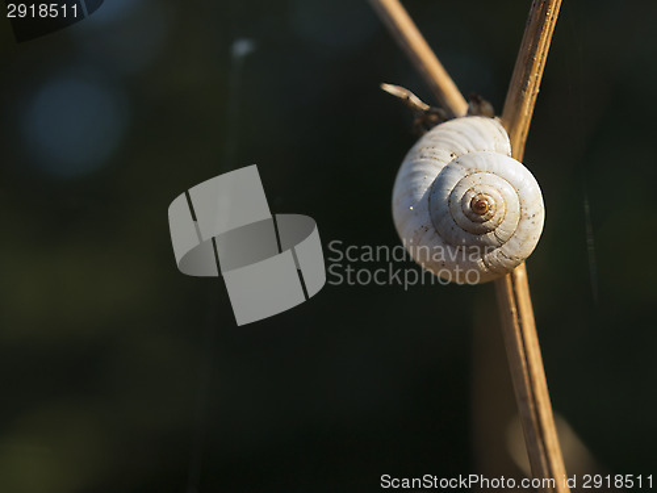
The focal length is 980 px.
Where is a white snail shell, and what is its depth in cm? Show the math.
Pixel: (467, 203)
Edges: (447, 121), (485, 281)
Size in the image = √((485 - 447)² + (281 - 121)²) = 164 px
Physical size ≈ 1.5 cm
Distance = focal length · physical size / size in the image = 980 · 1.5 / 164 = 9.0 cm
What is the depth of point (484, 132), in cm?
9.0
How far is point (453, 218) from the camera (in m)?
0.089
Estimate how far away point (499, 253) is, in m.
0.088
